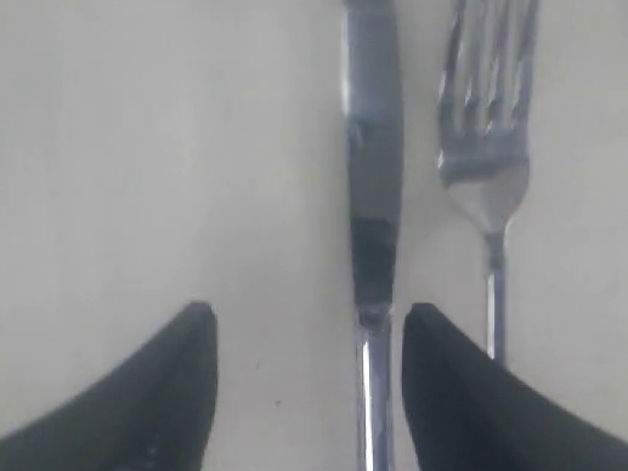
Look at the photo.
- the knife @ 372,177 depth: 18 cm.
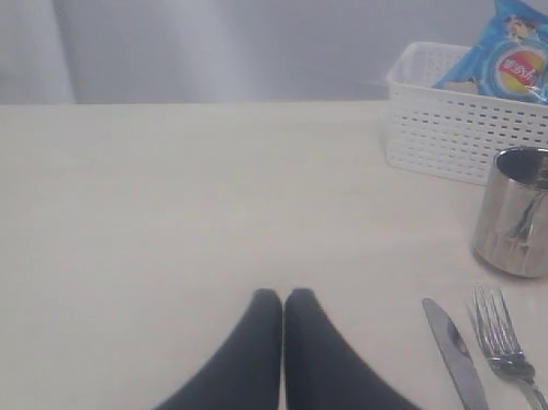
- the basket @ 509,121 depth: 46 cm.
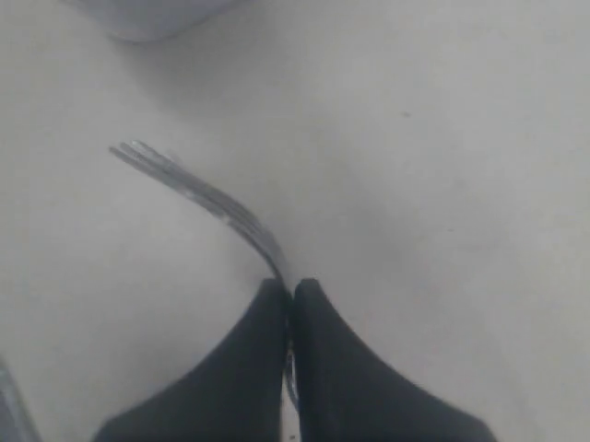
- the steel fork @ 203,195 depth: 15 cm.
